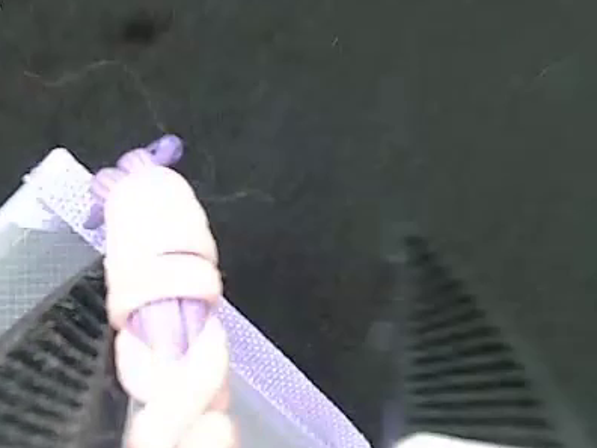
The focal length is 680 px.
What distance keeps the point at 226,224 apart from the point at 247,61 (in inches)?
2.15

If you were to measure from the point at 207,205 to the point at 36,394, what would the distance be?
122mm

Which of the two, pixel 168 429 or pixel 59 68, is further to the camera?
pixel 59 68

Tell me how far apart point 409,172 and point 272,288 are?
0.06m

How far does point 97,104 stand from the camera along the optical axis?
0.20 metres

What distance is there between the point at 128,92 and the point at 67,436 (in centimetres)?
13.8

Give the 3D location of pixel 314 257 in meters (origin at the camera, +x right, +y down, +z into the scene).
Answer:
(0.005, 0.010, 0.219)

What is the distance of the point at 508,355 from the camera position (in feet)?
0.34

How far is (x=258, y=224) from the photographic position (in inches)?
8.43

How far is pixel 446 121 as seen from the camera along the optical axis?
0.24m

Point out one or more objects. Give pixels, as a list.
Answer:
- pink-and-purple pull cord (153,266)

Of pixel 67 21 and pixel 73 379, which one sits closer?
pixel 73 379

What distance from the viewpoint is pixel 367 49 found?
23.6 cm

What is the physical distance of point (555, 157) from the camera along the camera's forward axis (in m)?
0.26

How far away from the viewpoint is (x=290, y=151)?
0.22 meters

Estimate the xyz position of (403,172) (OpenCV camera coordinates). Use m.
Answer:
(0.035, -0.017, 0.234)

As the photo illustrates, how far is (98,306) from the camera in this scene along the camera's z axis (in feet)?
0.36
